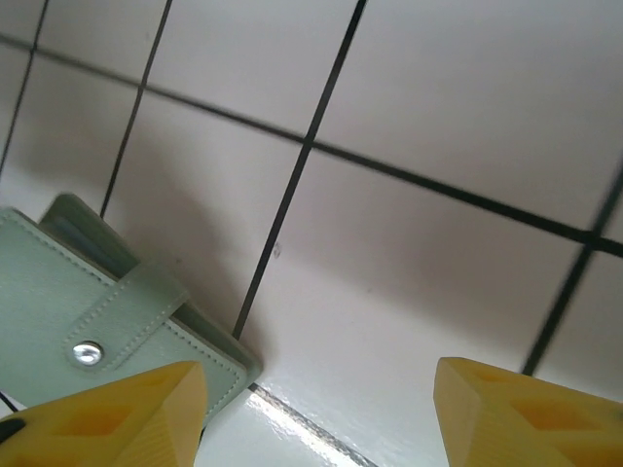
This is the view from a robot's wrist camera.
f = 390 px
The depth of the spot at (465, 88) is 13 centimeters.
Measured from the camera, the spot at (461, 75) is 13 centimeters away.
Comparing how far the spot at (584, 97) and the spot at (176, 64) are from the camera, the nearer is the spot at (584, 97).
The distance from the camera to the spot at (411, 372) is 13 centimeters.
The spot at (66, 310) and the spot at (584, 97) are 18 centimeters apart.
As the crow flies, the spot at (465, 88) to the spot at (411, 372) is 10 centimeters.
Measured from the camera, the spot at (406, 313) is 13 centimeters away.
